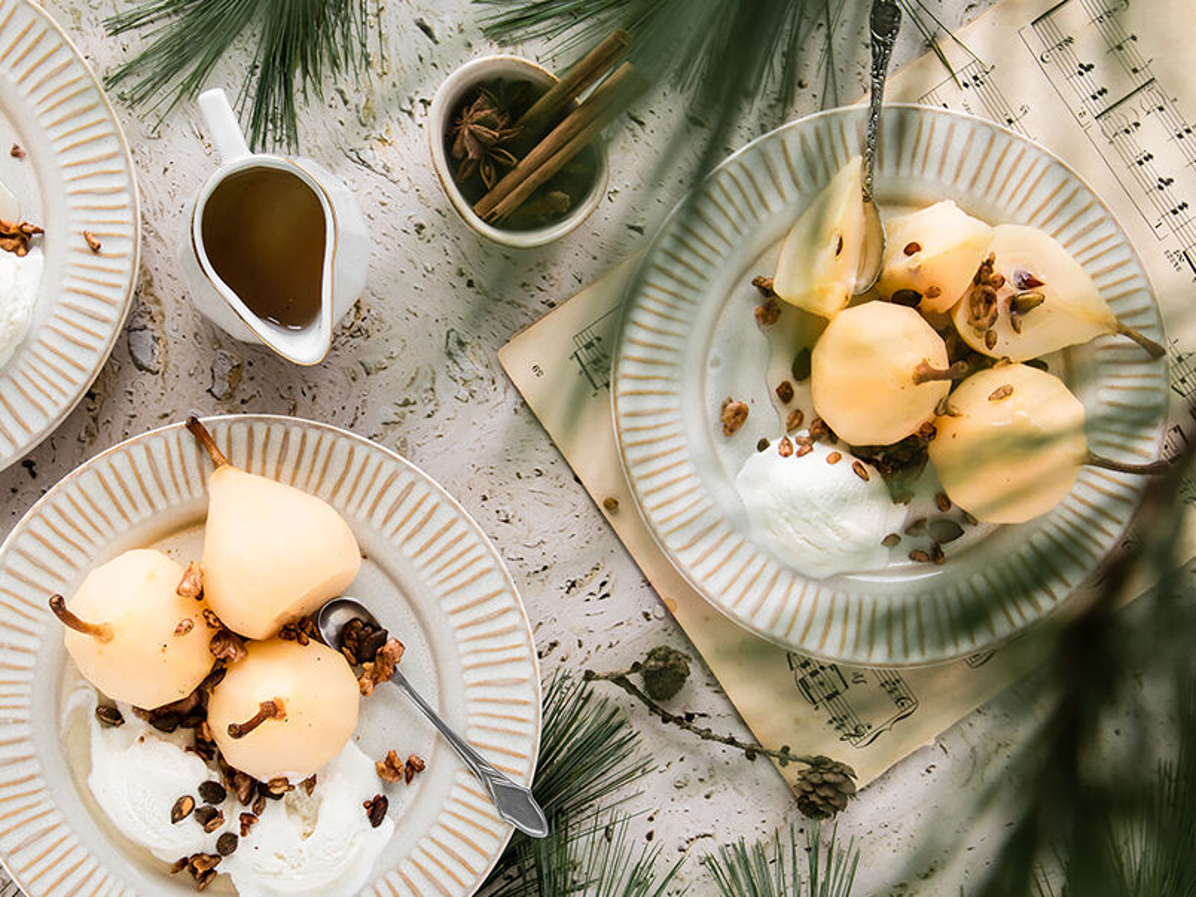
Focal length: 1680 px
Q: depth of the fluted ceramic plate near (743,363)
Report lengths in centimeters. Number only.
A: 65.9
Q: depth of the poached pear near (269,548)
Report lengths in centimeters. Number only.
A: 59.8
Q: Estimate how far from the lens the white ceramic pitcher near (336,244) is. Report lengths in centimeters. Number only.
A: 59.9
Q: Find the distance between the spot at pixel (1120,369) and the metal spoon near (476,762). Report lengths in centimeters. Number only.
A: 28.7
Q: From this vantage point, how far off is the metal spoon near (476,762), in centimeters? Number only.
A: 63.3
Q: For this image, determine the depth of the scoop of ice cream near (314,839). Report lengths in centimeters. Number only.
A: 63.6
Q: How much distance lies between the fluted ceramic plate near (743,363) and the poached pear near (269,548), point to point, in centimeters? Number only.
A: 20.3
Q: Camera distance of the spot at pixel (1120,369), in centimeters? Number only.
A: 63.9
